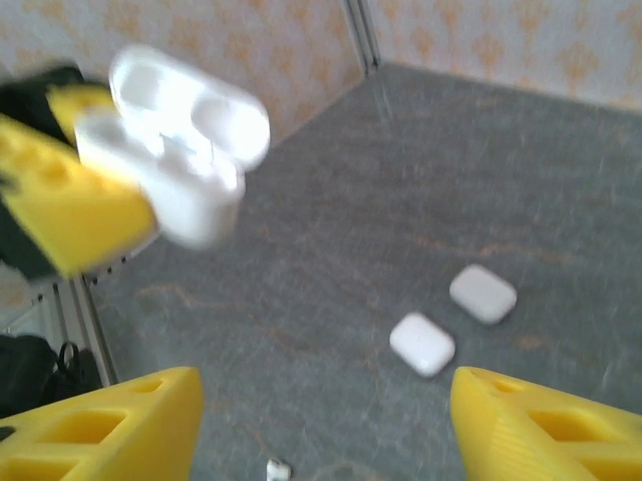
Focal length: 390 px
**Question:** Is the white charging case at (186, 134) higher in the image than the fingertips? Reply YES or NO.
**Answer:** YES.

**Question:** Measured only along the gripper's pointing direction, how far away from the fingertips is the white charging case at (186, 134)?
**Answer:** 6.6 centimetres.

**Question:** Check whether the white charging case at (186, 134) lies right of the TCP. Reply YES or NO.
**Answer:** NO.

